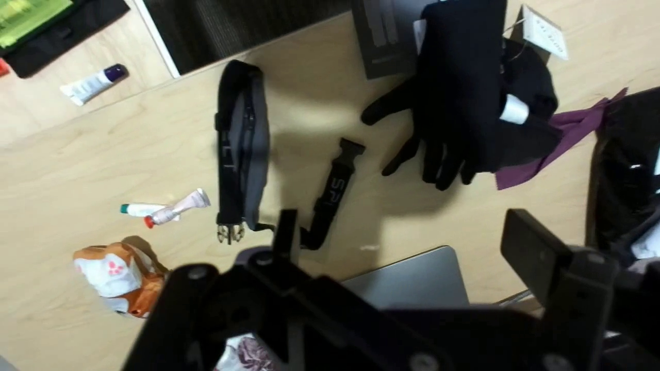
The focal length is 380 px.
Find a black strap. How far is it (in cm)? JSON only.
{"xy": [333, 186], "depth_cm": 49.5}
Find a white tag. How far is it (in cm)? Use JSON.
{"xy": [546, 33], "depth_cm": 41.9}
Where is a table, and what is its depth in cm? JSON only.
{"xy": [56, 201], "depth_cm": 47.7}
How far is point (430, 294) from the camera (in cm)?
60.5
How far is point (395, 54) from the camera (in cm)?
42.7
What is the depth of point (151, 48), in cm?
48.1
